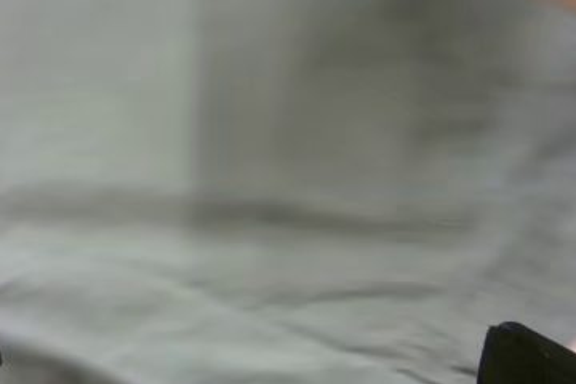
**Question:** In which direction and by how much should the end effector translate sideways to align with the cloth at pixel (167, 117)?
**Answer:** Left: 3.1 cm.

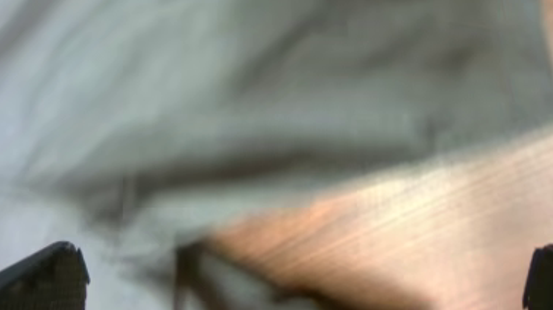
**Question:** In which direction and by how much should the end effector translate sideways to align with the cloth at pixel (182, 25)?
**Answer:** Left: 6.0 cm.

